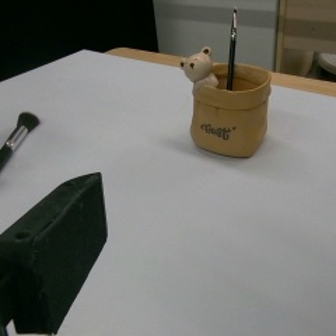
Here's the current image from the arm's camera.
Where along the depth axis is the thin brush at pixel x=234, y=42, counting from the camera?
approximately 317 millimeters
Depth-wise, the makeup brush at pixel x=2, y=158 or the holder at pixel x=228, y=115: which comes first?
the holder
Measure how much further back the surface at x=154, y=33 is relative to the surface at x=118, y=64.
approximately 1030 millimeters
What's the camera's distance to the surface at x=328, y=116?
approximately 358 millimeters
